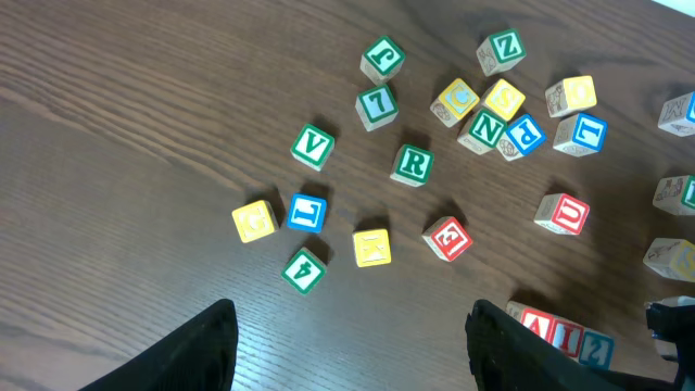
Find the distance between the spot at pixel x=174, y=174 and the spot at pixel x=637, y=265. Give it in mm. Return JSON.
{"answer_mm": 473}

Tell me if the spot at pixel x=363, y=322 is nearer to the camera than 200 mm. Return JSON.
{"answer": false}

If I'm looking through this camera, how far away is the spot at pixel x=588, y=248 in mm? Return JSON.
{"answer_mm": 355}

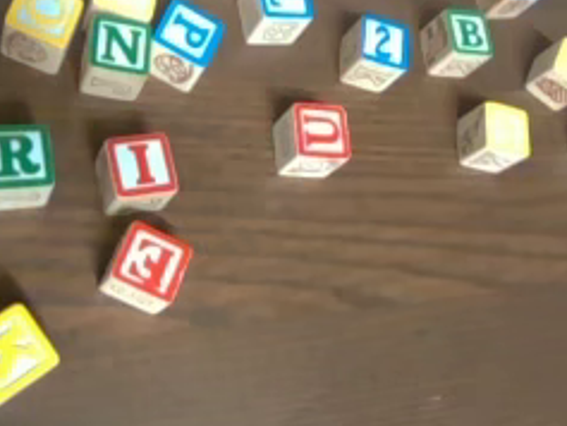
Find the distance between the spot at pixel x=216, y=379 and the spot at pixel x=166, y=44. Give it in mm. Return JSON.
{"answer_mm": 166}

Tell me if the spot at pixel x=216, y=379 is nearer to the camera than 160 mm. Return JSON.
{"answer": false}

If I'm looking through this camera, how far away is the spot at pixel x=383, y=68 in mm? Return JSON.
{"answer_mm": 437}

